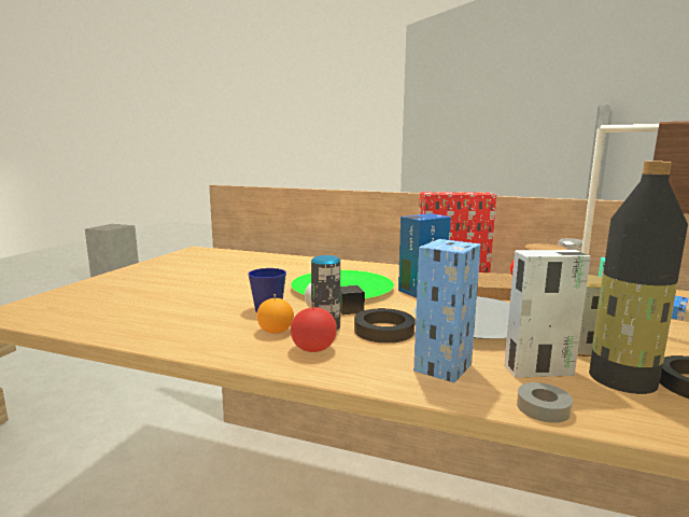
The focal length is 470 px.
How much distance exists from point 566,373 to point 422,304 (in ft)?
0.785

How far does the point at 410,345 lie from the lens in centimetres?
79.1

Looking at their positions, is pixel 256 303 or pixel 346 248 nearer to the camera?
pixel 256 303

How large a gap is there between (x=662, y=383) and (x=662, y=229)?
0.762 ft

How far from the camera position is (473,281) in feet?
2.198

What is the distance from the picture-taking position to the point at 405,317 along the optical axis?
853 millimetres

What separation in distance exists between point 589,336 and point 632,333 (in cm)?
11.9

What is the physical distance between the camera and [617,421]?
1.886ft

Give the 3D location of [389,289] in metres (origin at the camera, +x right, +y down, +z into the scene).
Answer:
(0.101, 0.069, 1.053)

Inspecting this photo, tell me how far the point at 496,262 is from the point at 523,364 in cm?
72.1

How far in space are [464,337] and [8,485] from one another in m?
1.626

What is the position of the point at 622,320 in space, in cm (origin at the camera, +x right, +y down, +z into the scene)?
(37.5, 8.3, 62.8)

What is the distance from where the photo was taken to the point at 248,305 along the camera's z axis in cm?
98.2

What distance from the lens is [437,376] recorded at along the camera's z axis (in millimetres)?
678

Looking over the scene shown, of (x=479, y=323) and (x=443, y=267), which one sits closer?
(x=443, y=267)

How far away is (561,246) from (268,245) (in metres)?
0.945

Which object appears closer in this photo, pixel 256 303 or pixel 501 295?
pixel 256 303

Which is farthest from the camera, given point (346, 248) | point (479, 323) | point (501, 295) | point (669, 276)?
point (346, 248)

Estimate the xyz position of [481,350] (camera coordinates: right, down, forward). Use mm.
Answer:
(227, 153, 772)

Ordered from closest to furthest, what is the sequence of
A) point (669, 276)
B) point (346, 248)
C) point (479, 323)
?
point (669, 276) → point (479, 323) → point (346, 248)

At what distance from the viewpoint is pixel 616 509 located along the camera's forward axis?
1.403 m

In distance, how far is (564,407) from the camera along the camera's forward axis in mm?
570

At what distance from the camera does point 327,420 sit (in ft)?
5.513
